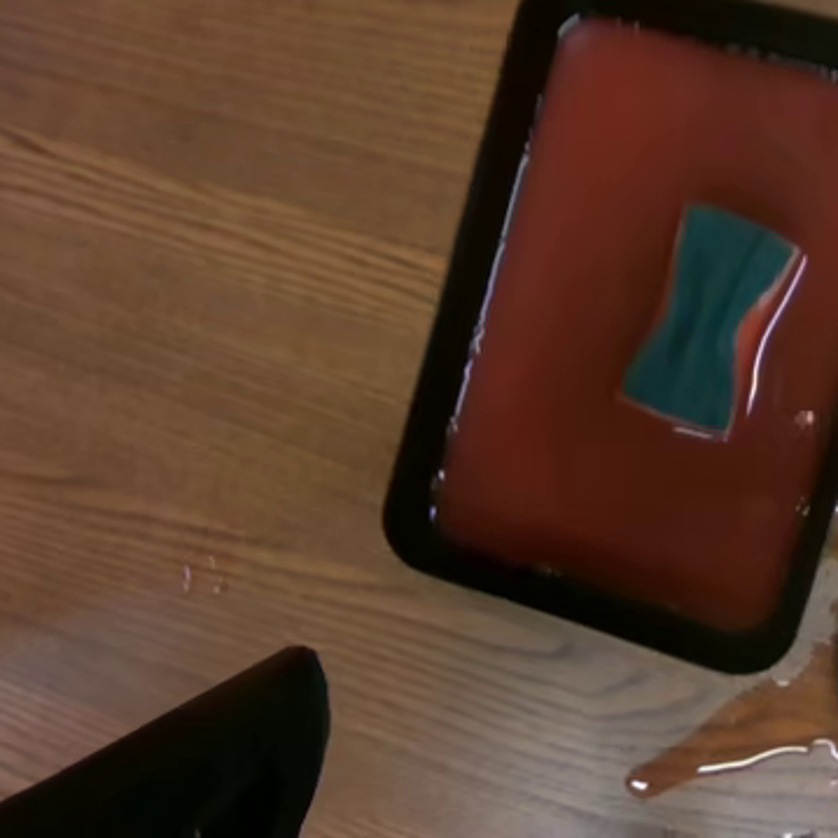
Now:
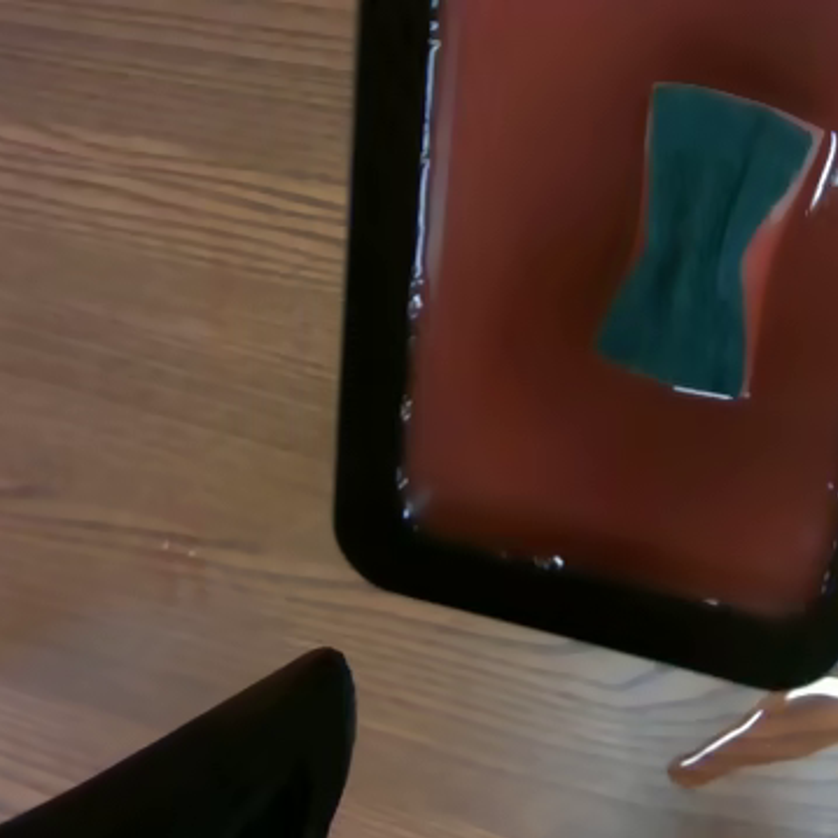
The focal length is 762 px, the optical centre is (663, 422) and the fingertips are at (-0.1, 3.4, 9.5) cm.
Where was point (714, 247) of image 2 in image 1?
[717, 321]
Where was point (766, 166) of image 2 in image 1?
[759, 268]
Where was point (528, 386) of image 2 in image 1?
[555, 417]
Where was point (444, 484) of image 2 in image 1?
[470, 493]
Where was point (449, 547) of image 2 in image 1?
[464, 546]
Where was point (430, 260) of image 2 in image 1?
[490, 313]
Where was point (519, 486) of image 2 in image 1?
[533, 500]
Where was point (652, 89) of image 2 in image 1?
[685, 207]
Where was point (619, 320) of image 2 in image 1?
[642, 369]
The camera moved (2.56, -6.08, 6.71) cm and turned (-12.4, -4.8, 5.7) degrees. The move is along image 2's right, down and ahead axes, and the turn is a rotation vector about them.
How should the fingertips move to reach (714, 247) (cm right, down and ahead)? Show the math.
In image 1: (717, 321)
Lens distortion: small
With the camera's turn undone = (717, 321) rotated by (12.4, 4.8, -5.7) degrees = (767, 135)
Shift in y = 135 - 247 = -112 px
Pixels from centre = 135 - 422 = -287 px
Depth = (focal length · move down - pixels from centre · move ahead) / shift = (762 · (-6.08) - (-287) · 6.71) / (-112) = (-4632.96 - (-1925.77)) / (-112) = -2707.19 / (-112) = 24.2 cm
Right of the camera = (x - centre x) · depth / focal length = (714 - 663) · 24.2 / 762 = 1.6 cm
Down from the camera = (y - centre y) · depth / focal length = (247 - 422) · 24.2 / 762 = -5.6 cm
Offset = (right, down, depth) - fingertips = (1.6, -5.6, 24.2) - (-0.1, 3.4, 9.5) = (1.7, -9.0, 14.7) cm
Is that point where the fingertips would close? no
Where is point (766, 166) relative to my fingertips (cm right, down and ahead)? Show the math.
In image 1: (759, 268)
Lens distortion: small
With the camera's turn undone = (759, 268) rotated by (12.4, 4.8, -5.7) degrees = (808, 69)
Shift in y = 69 - 166 = -97 px
Pixels from centre = 69 - 422 = -353 px
Depth = (focal length · move down - pixels from centre · move ahead) / shift = (762 · (-6.08) - (-353) · 6.71) / (-97) = (-4632.96 - (-2368.63)) / (-97) = -2264.33 / (-97) = 23.3 cm
Right of the camera = (x - centre x) · depth / focal length = (766 - 663) · 23.3 / 762 = 3.1 cm
Down from the camera = (y - centre y) · depth / focal length = (166 - 422) · 23.3 / 762 = -7.8 cm
Offset = (right, down, depth) - fingertips = (3.1, -7.8, 23.3) - (-0.1, 3.4, 9.5) = (3.2, -11.2, 13.8) cm
Is that point where the fingertips would close? no
